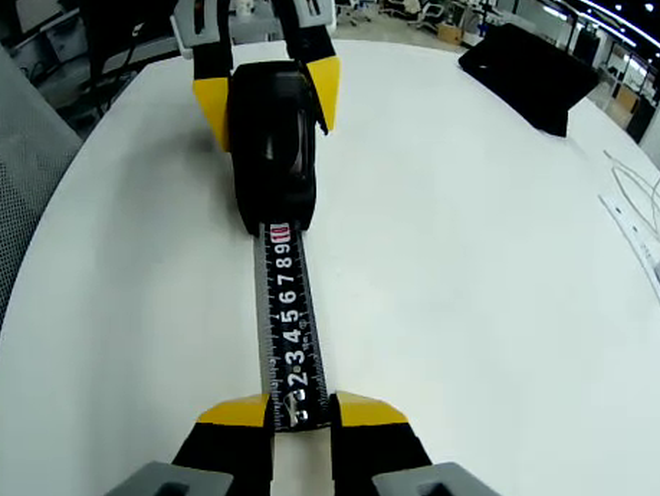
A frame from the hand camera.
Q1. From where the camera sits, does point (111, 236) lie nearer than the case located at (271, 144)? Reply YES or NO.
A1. NO

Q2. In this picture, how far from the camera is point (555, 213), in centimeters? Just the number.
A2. 22

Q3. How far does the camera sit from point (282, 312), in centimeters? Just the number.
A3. 14

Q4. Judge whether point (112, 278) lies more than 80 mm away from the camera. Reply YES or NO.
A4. YES

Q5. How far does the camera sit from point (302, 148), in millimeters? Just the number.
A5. 145

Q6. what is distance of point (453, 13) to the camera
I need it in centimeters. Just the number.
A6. 352

